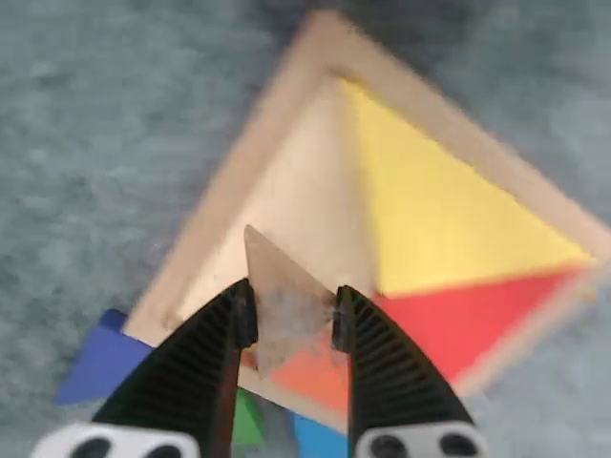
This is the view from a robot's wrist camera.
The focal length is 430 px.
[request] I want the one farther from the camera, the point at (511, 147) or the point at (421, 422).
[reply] The point at (511, 147) is deeper.
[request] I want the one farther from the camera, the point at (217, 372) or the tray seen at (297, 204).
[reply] The tray seen at (297, 204) is deeper.
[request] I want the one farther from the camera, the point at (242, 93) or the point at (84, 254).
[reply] The point at (84, 254) is deeper.
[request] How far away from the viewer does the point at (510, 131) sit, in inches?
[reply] I'd estimate 5 inches.
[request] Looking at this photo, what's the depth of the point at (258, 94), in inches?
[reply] Close to 5 inches.
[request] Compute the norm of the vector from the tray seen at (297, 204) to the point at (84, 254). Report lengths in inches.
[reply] roughly 3 inches
